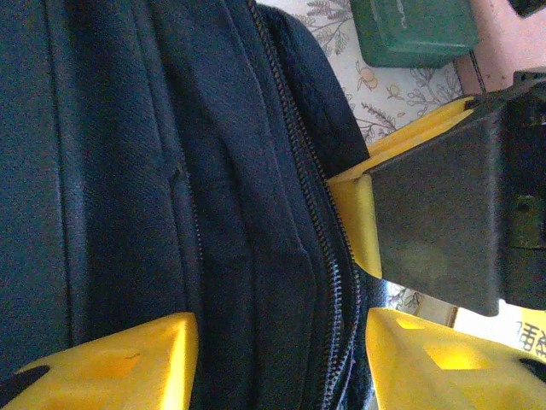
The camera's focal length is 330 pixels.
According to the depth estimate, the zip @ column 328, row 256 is 9.0 cm from the camera.
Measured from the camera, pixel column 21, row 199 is 8.1 cm away.
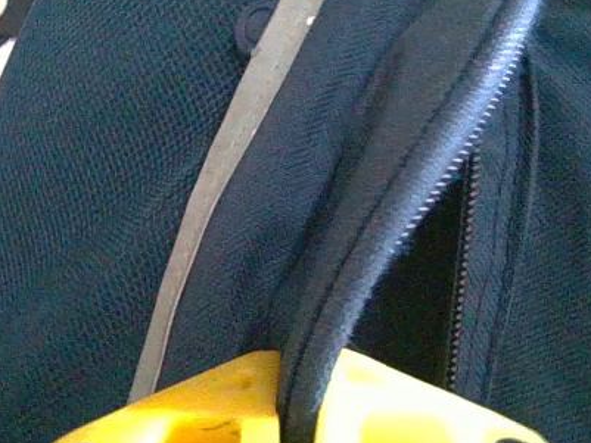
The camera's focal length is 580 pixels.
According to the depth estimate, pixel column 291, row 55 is 11.7 cm from the camera.
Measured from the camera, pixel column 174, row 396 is 7.7 cm away.
